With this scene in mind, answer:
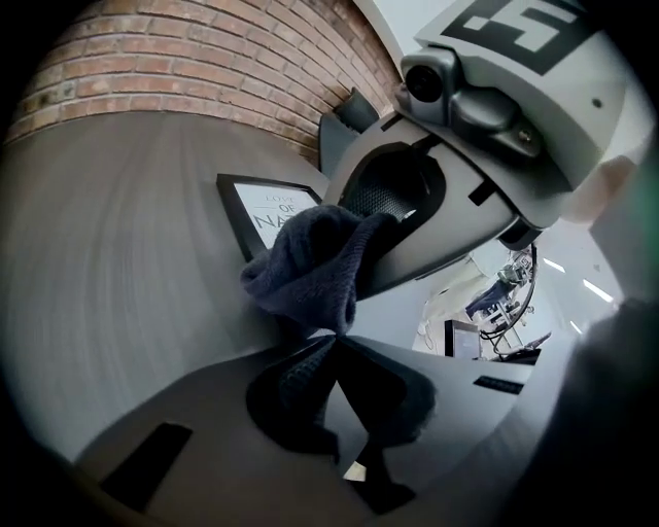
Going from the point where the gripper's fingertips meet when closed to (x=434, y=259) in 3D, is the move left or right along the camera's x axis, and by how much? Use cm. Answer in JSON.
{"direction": "right", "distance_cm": 4.5}

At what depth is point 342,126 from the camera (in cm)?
61.3

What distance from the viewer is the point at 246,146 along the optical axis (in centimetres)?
28.7

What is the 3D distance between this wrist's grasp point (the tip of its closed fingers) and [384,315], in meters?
0.075

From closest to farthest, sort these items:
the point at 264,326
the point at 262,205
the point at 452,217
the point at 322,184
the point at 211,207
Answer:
the point at 452,217
the point at 264,326
the point at 211,207
the point at 262,205
the point at 322,184

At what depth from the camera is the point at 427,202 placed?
7.7 centimetres

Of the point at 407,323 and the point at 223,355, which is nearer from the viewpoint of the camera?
the point at 223,355

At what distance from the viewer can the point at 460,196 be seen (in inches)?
2.48

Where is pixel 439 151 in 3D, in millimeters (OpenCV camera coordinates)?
(63, -64, 70)

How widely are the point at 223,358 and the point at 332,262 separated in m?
0.081

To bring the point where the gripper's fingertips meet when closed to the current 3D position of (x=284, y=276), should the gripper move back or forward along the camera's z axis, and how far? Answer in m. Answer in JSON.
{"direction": "back", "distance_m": 0.027}

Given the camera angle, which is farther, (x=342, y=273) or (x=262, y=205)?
(x=262, y=205)

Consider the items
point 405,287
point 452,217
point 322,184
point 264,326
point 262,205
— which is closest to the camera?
point 452,217

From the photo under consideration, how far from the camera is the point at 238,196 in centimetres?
15.6

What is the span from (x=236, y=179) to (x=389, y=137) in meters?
0.185

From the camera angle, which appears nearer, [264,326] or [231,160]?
[264,326]

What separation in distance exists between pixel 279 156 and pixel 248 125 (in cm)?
35.5

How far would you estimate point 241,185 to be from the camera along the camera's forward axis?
173 millimetres

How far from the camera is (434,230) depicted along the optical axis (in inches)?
2.87

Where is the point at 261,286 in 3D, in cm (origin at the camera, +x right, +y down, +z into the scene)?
(-4.2, 1.6, 8.6)

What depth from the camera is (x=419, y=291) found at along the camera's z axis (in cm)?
25.3

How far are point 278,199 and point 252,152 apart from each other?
198 mm

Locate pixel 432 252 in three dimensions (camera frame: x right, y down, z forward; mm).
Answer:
(52, -4, 73)

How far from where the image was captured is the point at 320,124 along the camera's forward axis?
0.519 meters

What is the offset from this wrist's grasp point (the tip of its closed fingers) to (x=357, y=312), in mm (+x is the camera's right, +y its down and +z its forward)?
(17, -3, 35)

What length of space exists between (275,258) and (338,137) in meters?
0.788

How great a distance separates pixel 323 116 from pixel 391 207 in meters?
0.679
